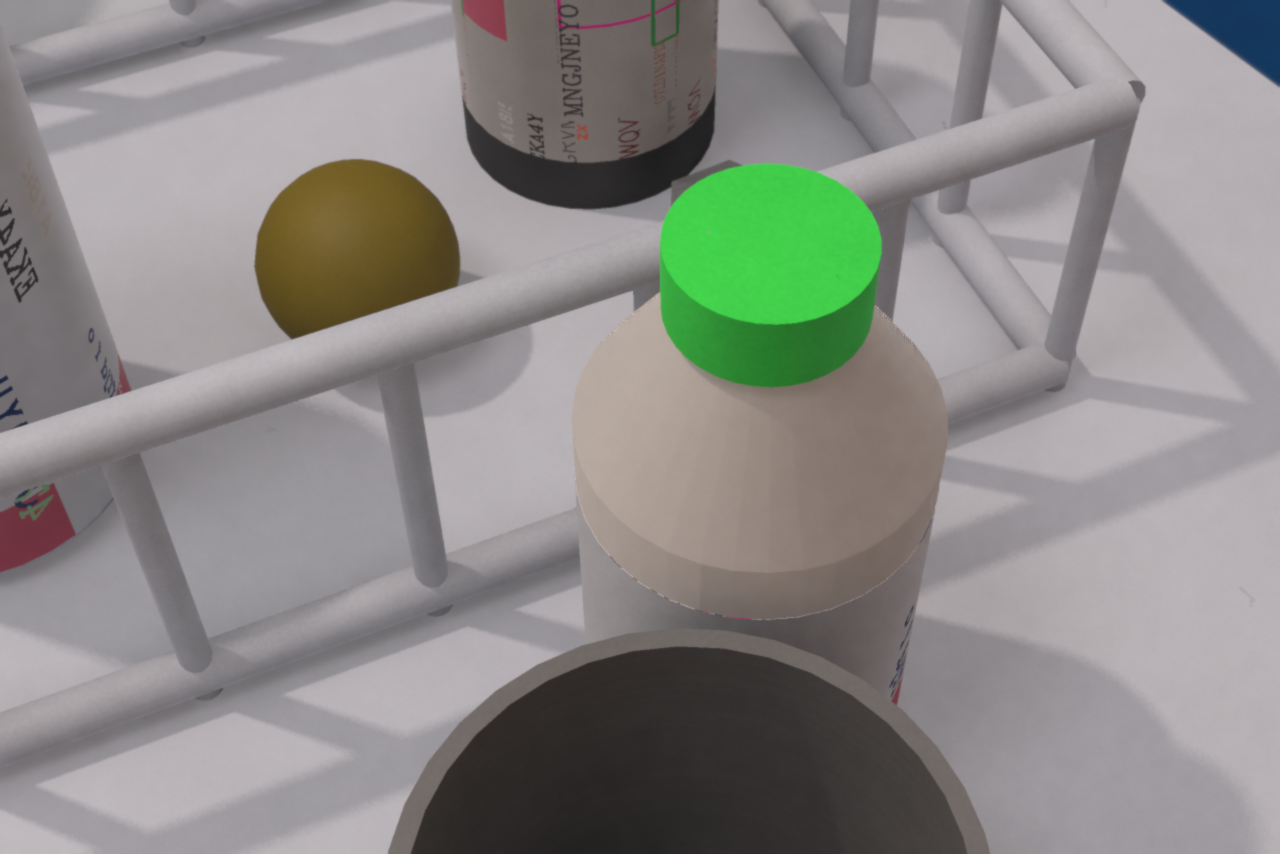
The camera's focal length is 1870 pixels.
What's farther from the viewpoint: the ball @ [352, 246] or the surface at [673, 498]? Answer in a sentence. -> Between the surface at [673, 498] and the ball @ [352, 246], the one that lies farther from the camera is the ball @ [352, 246].
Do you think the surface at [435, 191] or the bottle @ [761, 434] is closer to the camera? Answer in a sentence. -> Looking at the surface at [435, 191] and the bottle @ [761, 434], the camera sits closer to the bottle @ [761, 434].
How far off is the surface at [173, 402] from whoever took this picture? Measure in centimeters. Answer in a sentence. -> The distance between the lens and the surface at [173, 402] is 29.1 cm.
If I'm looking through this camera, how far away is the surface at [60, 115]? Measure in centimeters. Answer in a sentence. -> Seen from the camera, the surface at [60, 115] lies at a depth of 45.4 cm.
